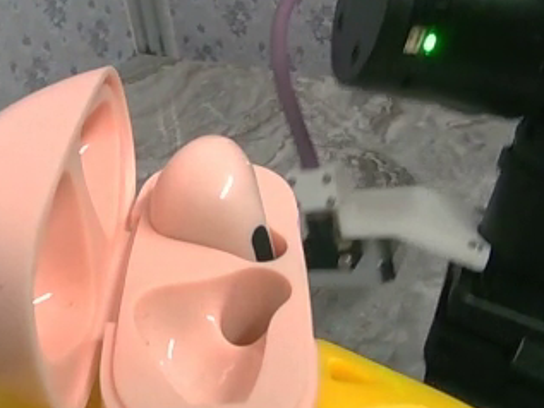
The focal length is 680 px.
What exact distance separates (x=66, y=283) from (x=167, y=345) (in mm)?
12

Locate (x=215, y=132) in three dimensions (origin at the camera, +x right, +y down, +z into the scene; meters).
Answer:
(-0.058, -0.072, 0.672)

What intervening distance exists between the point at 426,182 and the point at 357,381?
1.659 feet

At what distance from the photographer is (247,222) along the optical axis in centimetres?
7.9

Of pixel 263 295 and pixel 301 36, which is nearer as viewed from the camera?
pixel 263 295

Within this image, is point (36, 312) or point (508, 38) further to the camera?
point (508, 38)

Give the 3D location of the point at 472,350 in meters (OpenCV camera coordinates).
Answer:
(0.065, 0.048, 0.237)

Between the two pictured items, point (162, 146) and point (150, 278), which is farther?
point (162, 146)

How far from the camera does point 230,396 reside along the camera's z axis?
6.5cm

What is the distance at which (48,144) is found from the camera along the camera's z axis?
63 mm

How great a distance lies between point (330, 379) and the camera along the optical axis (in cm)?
7.9

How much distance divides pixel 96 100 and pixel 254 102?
646 millimetres

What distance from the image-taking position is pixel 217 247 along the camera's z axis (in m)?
0.08

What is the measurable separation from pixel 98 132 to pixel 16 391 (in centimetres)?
3.5

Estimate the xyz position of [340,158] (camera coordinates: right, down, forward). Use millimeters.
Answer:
(60, -42, 612)

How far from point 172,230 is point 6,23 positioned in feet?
2.29

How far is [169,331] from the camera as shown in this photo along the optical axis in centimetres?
7.0

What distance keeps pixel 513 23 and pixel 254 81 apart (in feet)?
1.87

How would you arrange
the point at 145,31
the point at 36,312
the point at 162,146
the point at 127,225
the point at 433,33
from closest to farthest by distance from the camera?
the point at 36,312 < the point at 127,225 < the point at 433,33 < the point at 162,146 < the point at 145,31

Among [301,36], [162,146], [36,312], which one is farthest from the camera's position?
[301,36]

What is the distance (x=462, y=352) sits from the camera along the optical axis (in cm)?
23.9

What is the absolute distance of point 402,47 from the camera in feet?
0.65

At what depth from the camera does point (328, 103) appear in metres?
0.70
